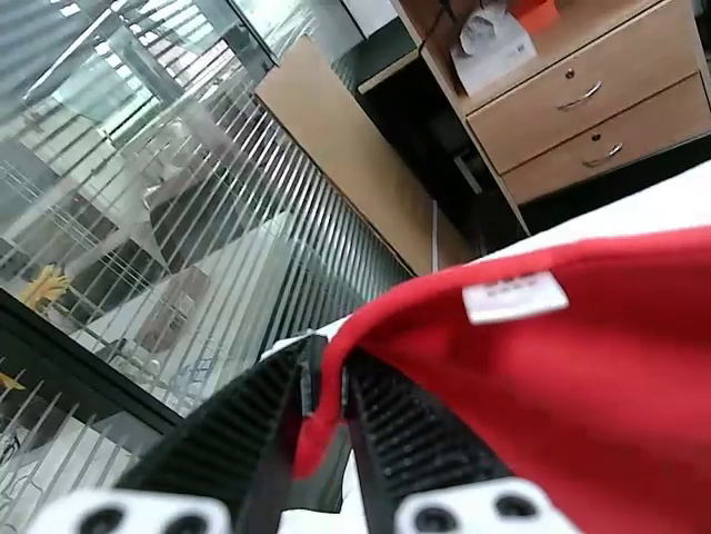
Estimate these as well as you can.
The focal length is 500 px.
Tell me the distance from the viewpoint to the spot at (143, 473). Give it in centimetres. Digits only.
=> 8.2
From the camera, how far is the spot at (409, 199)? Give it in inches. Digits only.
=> 74.4
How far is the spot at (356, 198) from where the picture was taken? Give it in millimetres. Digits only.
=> 1596
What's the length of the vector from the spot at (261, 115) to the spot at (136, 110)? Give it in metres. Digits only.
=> 0.457
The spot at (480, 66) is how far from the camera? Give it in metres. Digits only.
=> 1.445
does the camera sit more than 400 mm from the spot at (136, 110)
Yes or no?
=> Yes
